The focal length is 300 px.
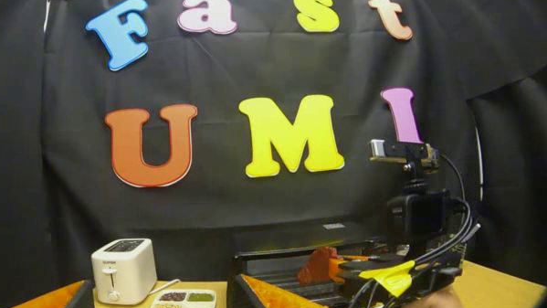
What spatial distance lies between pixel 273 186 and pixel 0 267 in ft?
2.874

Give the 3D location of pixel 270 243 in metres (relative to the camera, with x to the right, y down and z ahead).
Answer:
(0.004, 0.206, 0.581)

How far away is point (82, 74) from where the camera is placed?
82.8 centimetres

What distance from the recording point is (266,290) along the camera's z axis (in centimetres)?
12.8

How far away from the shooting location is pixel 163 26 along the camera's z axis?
37.46 inches

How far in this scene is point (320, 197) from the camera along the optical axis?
948mm

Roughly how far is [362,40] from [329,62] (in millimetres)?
210

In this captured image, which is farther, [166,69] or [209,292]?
[166,69]

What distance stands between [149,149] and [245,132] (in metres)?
0.317

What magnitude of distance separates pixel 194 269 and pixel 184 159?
39.8 cm

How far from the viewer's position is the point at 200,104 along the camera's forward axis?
931 millimetres

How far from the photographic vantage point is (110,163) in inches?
32.75

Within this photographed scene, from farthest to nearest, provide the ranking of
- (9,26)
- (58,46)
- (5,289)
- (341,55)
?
1. (341,55)
2. (58,46)
3. (9,26)
4. (5,289)

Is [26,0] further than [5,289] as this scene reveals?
Yes

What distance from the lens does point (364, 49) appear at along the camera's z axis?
42.34 inches

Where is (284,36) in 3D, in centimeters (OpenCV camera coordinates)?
(7.4, -50.2, 104.8)

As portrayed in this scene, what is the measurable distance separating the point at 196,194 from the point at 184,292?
1.117ft

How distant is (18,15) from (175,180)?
872 millimetres

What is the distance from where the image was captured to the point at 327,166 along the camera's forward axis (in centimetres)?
97.3

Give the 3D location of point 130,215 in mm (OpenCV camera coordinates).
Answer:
(-434, 221, 807)

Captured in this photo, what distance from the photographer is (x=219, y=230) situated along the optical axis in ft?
2.819

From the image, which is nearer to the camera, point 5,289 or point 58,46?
point 5,289

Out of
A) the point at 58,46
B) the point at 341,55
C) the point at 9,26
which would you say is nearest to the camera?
the point at 9,26
